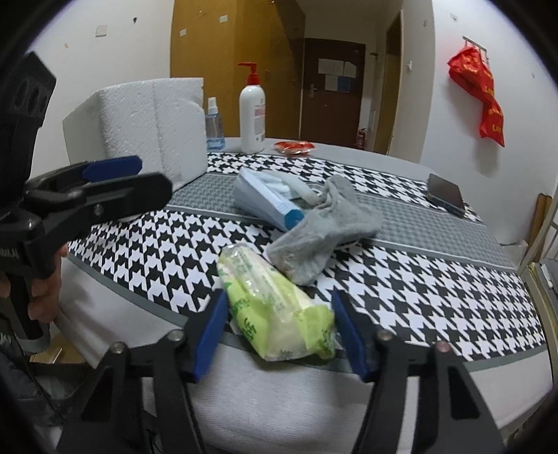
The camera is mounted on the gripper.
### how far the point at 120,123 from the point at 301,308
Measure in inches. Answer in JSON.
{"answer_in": 9.4}

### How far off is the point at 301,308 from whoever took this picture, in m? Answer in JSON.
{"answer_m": 0.099}

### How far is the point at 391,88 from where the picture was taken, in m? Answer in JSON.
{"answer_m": 1.836}

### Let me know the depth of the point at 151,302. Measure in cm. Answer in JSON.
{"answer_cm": 13.3}

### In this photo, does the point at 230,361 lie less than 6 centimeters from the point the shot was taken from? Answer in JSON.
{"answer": false}

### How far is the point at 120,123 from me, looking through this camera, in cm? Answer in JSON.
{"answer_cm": 15.2}

